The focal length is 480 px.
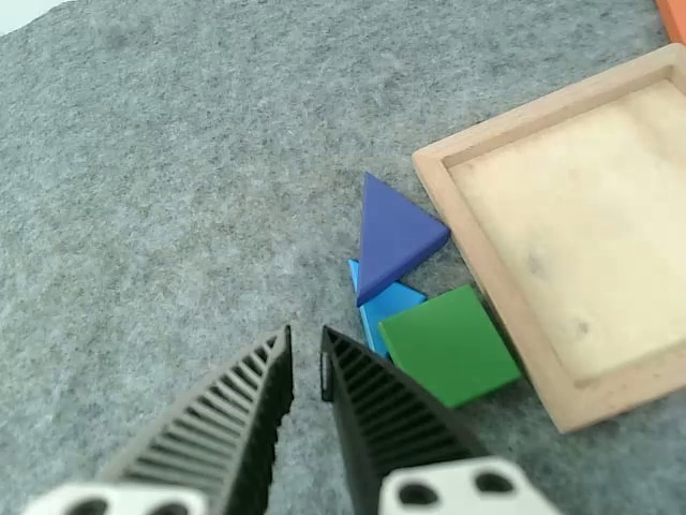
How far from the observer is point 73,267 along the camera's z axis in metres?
0.234

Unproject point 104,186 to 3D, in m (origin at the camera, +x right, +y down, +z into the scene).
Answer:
(-0.126, -0.039, 0.258)

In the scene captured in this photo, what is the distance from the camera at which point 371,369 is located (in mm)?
110

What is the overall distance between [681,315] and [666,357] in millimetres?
18

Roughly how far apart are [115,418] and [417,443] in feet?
0.485

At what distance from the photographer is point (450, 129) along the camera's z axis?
0.222 metres

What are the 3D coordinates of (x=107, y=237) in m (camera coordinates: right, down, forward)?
(-0.115, -0.011, 0.239)

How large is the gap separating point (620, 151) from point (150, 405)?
0.212 metres

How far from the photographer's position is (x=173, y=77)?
290mm

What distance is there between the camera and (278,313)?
0.196 m

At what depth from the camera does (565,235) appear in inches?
7.21

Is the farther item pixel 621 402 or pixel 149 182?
pixel 149 182

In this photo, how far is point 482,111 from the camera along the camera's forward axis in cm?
22.3

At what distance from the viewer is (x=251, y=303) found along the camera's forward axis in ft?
0.661

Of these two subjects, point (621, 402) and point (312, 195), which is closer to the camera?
point (621, 402)

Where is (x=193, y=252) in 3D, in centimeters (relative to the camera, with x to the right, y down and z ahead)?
(-6.8, -0.3, 22.2)

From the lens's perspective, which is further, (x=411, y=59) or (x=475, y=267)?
(x=411, y=59)

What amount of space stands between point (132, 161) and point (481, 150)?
7.15 inches

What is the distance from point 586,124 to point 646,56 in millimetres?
41

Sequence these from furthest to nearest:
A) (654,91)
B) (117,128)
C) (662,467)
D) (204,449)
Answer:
(117,128)
(654,91)
(662,467)
(204,449)

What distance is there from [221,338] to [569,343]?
5.11 inches

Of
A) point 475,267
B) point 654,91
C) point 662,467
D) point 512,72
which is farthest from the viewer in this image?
point 512,72

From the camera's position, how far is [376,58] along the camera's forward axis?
257 millimetres
